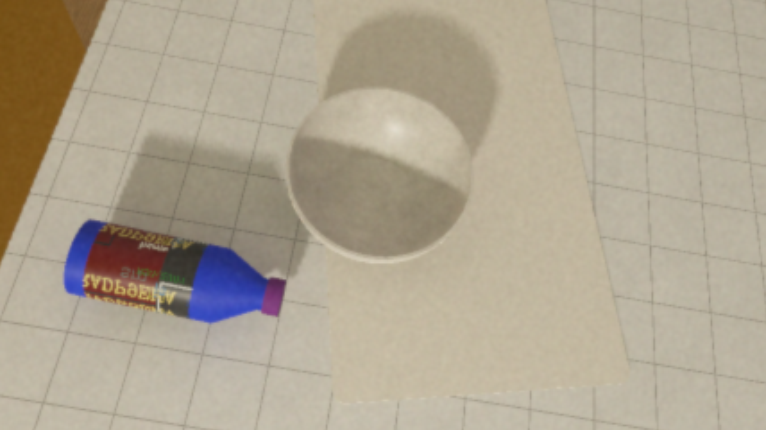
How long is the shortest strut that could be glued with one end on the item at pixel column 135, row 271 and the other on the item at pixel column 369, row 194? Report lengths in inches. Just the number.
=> 1.6
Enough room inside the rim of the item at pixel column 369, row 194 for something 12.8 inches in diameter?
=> no
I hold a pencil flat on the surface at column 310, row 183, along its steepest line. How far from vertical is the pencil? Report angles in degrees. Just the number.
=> 45
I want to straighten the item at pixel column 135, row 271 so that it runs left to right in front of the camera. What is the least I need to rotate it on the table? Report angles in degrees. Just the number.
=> 10
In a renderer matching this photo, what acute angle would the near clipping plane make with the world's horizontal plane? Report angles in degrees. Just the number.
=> 22
